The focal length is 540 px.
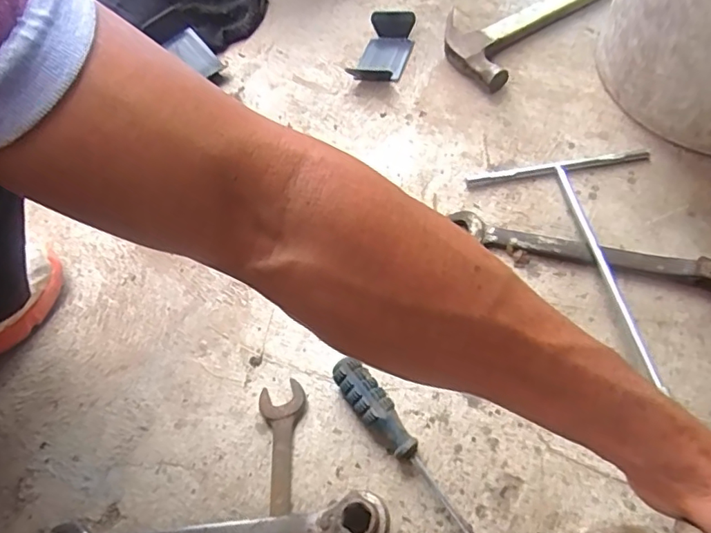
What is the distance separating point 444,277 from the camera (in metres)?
0.25

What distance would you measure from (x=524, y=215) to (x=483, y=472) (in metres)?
0.25

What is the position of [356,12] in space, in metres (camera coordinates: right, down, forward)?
(0.002, -0.351, 0.736)

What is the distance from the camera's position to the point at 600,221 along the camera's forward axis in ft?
1.70

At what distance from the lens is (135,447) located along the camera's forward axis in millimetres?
471

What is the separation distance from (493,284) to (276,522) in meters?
0.27

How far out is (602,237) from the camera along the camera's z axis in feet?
1.67

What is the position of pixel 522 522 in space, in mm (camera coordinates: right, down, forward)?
(128, 198, 414)

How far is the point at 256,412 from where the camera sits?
0.47 metres

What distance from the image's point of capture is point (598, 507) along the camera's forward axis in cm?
41.6

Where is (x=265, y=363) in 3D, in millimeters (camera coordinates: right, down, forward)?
(-82, 89, 491)

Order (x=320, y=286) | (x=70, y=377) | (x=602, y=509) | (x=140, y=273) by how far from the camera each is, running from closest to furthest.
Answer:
1. (x=320, y=286)
2. (x=602, y=509)
3. (x=70, y=377)
4. (x=140, y=273)

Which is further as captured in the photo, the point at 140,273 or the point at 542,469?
the point at 140,273

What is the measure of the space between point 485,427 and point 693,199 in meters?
0.31

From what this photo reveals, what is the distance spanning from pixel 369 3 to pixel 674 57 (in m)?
0.41

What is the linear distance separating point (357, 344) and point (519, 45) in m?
0.50

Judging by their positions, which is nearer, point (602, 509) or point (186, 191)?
point (186, 191)

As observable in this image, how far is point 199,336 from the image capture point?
1.689 feet

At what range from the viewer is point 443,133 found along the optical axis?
584mm

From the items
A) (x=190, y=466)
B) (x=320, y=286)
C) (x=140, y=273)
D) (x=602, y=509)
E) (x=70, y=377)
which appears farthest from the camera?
(x=140, y=273)

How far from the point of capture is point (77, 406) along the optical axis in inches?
19.71

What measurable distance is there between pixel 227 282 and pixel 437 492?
279mm
